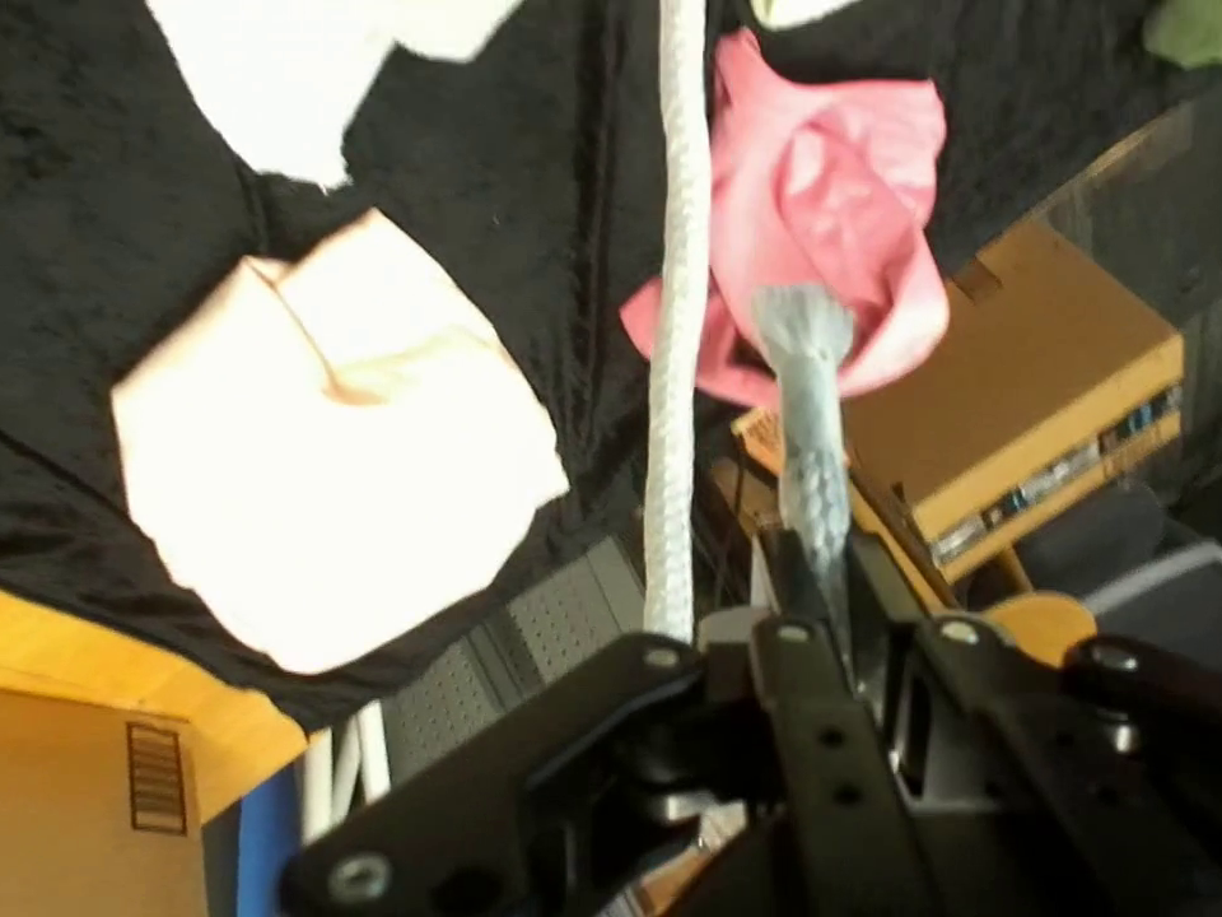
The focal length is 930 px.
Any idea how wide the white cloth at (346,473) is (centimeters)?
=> about 21.4 centimeters
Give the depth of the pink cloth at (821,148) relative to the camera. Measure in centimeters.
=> about 48.0 centimeters
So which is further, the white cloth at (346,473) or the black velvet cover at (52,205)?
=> the white cloth
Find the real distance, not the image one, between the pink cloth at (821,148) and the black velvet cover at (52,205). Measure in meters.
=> about 0.353 meters
